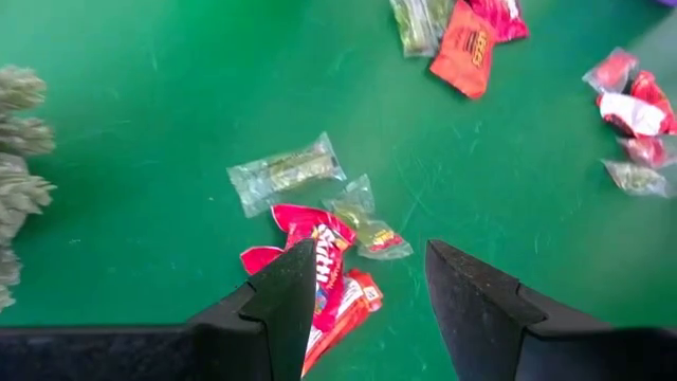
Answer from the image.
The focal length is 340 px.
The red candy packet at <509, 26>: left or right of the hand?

Going by the photo, right.

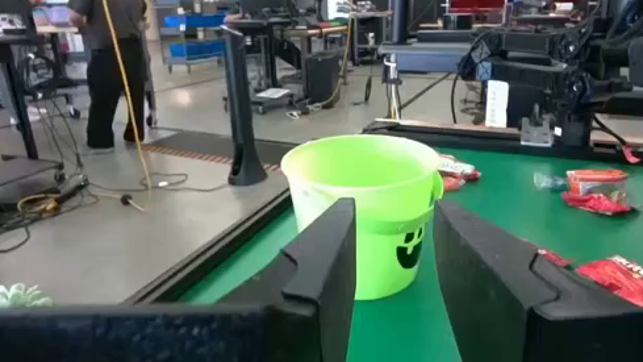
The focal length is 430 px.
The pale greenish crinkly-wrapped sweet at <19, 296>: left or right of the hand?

Going by the photo, left.

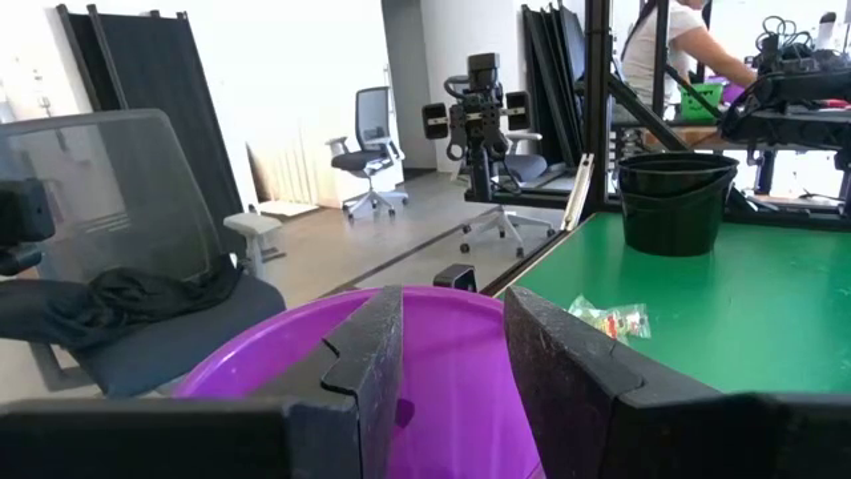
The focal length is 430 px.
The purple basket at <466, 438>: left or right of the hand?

Going by the photo, right.

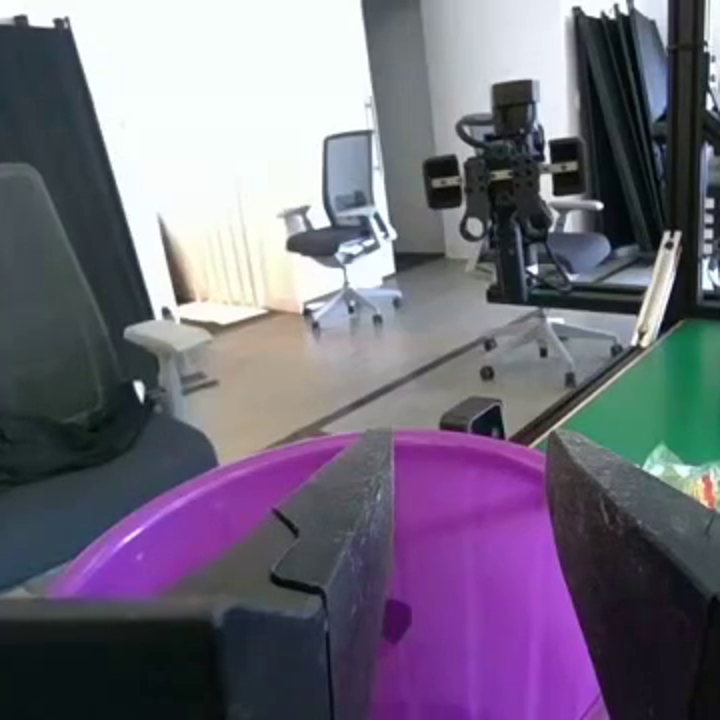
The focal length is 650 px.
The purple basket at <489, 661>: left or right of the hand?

Going by the photo, right.

